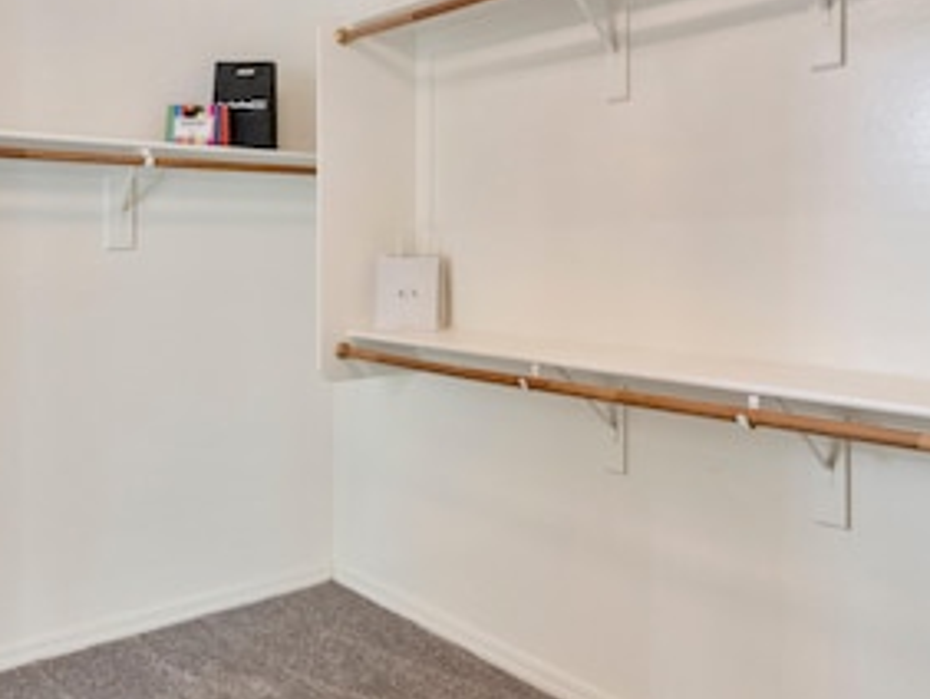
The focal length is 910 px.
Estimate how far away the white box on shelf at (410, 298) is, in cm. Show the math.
Opposite edges: (410, 253), (410, 333)
True size ≈ 25.3 cm
Size in pixels = 333 - 253 = 80 px
Depth = focal length · true size / size in pixels = 910 · 25.3 / 80 = 287.8 cm
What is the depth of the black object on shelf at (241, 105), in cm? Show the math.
Opposite edges: (245, 61), (245, 148)
True size ≈ 29.3 cm
Size in pixels = 148 - 61 = 87 px
Depth = focal length · true size / size in pixels = 910 · 29.3 / 87 = 306.5 cm
